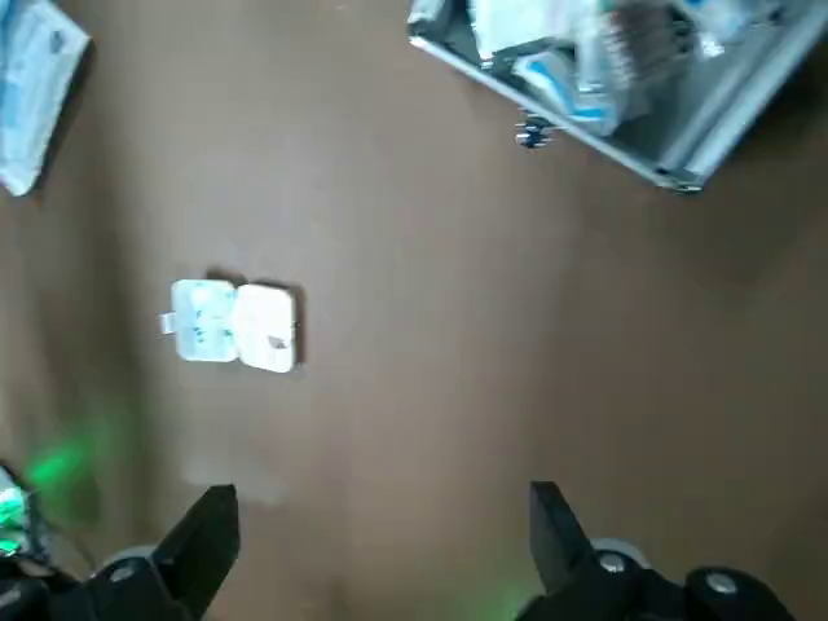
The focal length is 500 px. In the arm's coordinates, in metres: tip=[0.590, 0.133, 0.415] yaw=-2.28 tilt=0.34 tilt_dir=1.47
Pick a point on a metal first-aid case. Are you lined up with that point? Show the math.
Metal first-aid case: at (677, 145)
Spot straight below the gripper: (518, 250)
Gap right in the image ≈ 0.137 m
Gap up in the image ≈ 0.104 m
Image right, in the arm's axes = (cos(yaw), sin(yaw)) = (cos(-2.28), sin(-2.28)) = (-0.651, -0.759)
Image up, in the arm's axes = (-sin(yaw), cos(yaw)) = (0.759, -0.651)
Move = gap right × image right + gap up × image up = 0.137 × (-0.651, -0.759) + 0.104 × (0.759, -0.651) = (-0.010, -0.172) m
Goal = tip + move = (0.590, 0.133) + (-0.010, -0.172) = (0.580, -0.039) m
Distance to move = √((-0.010)² + (-0.172)²) = 0.172 m
Lined up (within 0.02 m)? 0.172 ≥ 0.02, so no
